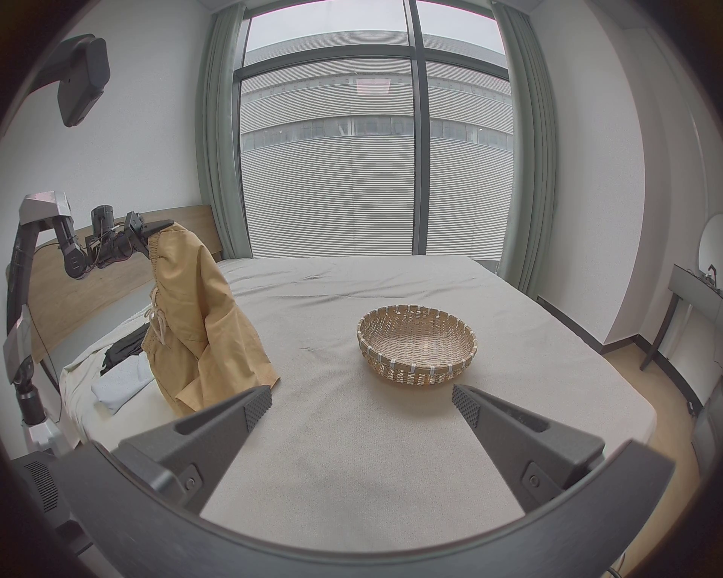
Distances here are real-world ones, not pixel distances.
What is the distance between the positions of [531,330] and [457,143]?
1.328 metres

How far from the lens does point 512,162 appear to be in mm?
1093

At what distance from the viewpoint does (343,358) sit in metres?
0.461

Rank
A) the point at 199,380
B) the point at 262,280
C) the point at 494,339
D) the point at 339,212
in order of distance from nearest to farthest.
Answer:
1. the point at 199,380
2. the point at 494,339
3. the point at 262,280
4. the point at 339,212

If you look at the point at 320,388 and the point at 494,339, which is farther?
the point at 494,339

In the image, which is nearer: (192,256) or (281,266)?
(192,256)

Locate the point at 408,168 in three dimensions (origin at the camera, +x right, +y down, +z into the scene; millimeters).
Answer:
(352, -897, 1286)

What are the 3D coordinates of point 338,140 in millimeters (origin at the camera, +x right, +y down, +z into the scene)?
(-167, -1092, 1212)

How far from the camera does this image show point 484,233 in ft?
4.346

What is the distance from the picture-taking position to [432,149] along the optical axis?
113.7cm

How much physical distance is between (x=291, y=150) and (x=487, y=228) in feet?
5.273

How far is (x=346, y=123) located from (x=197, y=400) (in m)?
1.690

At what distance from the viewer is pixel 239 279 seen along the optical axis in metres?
0.996

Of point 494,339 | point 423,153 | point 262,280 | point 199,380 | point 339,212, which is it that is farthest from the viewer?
point 339,212

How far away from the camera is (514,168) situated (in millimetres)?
1049

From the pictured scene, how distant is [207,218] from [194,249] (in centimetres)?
136.3

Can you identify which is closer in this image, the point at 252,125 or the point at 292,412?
the point at 292,412

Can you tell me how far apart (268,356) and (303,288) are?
43.2cm

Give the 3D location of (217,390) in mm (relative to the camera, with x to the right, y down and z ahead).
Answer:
(-260, 181, 279)

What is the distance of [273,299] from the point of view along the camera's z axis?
2.519ft

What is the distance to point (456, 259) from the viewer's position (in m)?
1.295

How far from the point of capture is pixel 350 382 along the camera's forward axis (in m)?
0.392

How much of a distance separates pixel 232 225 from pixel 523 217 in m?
2.207
